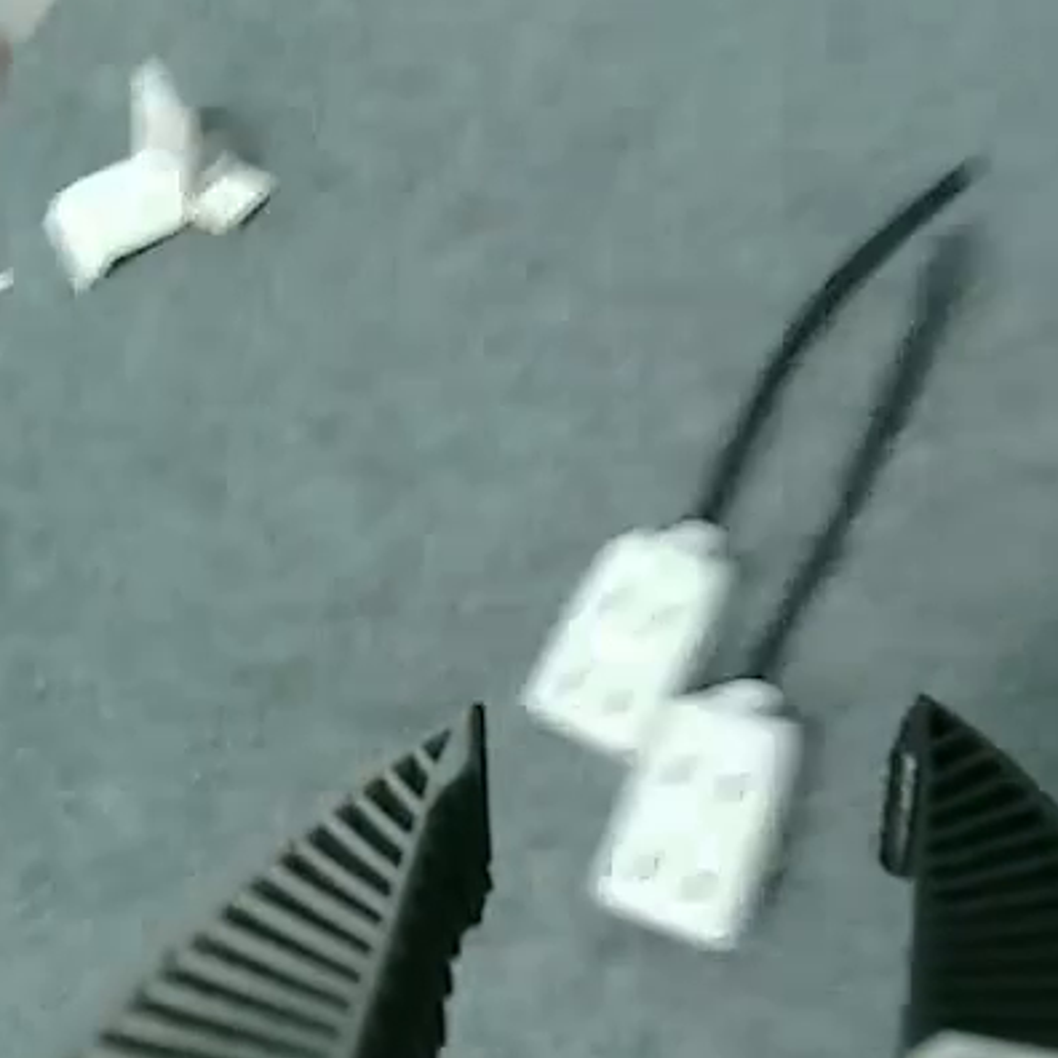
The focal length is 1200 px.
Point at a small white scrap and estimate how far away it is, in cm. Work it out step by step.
Pixel: (142, 193)
Endpoints: (62, 270), (202, 134)
Apparent span = √((202 - 62)² + (270 - 134)²) = 195 px
True span ≈ 6.1 cm
Depth = focal length × true span / apparent span = 1200 × 6.1 / 195 = 37.5 cm
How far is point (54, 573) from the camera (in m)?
0.338
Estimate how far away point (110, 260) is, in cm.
36.9
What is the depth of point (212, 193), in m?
0.366
